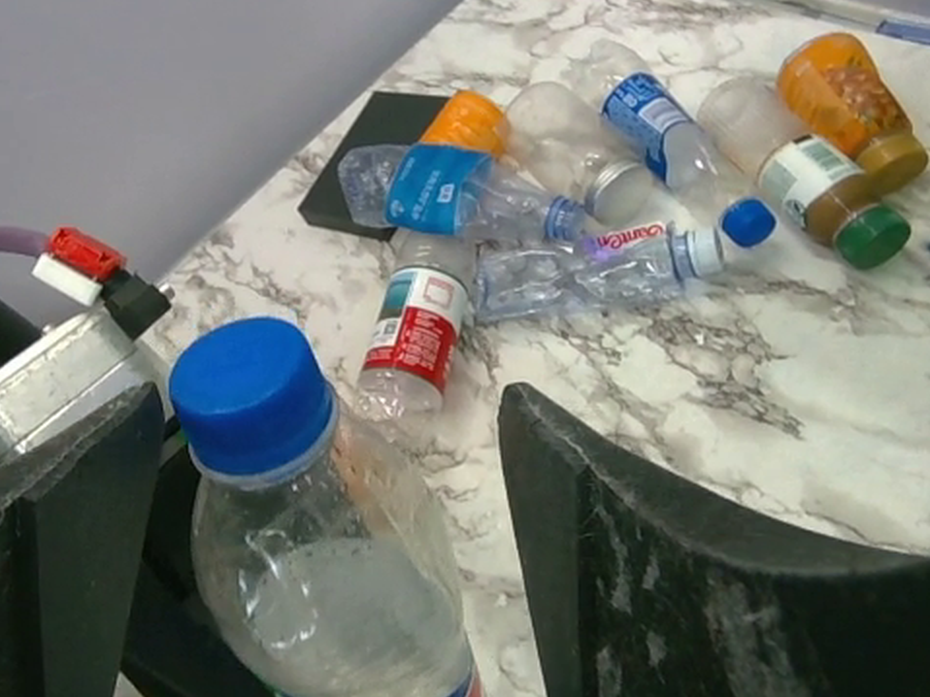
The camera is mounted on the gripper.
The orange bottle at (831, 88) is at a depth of 523 mm.
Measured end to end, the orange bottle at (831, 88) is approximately 122 mm.
